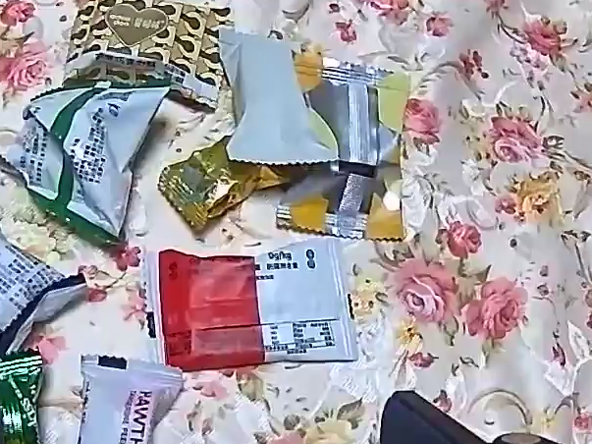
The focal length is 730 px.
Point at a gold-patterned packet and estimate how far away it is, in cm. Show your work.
Position in the image: (122, 36)
Edges: (72, 30), (220, 59)
Apparent size = √((220 − 72)² + (59 − 30)²) = 151 px
Actual size ≈ 6.7 cm
Depth = focal length × actual size ÷ apparent size = 730 × 6.7 ÷ 151 = 32.4 cm
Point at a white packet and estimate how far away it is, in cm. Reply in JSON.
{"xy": [128, 395], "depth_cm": 24.9}
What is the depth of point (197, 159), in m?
0.284
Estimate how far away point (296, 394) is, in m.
0.263
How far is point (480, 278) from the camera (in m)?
0.287
